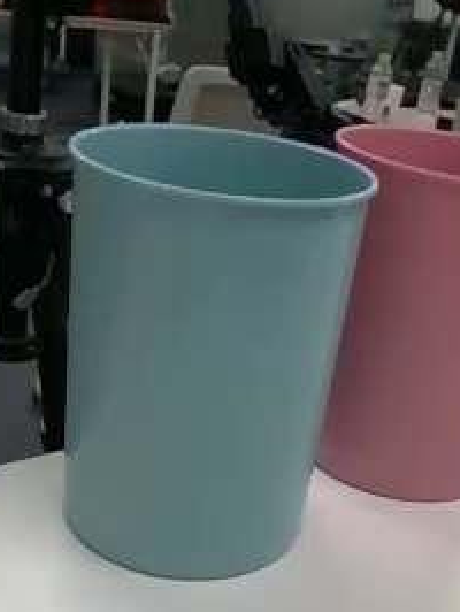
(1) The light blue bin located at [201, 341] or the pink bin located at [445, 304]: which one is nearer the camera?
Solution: light blue bin
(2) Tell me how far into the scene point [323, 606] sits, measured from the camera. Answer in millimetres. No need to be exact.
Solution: 486
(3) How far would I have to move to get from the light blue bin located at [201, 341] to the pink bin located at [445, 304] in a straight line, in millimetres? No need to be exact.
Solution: 183
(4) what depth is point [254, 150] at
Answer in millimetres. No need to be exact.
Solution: 560
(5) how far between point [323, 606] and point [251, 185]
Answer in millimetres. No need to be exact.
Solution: 254
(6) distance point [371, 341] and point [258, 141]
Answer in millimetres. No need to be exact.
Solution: 144
